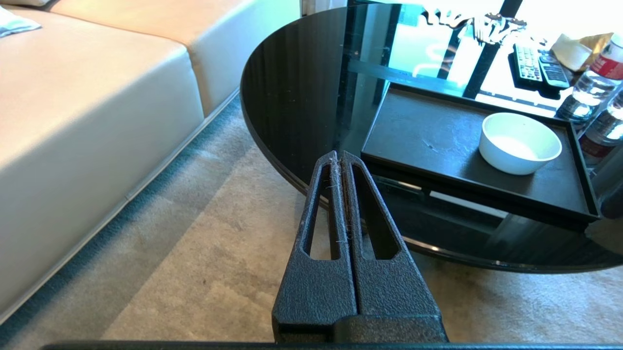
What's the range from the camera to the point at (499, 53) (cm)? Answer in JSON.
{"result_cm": 82.6}

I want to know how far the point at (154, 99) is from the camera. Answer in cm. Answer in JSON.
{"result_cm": 82.3}

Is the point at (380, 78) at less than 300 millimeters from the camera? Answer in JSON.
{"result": false}

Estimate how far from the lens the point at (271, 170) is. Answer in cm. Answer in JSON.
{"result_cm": 111.3}

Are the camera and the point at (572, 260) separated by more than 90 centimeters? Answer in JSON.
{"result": false}

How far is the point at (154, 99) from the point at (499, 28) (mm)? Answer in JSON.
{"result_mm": 1006}

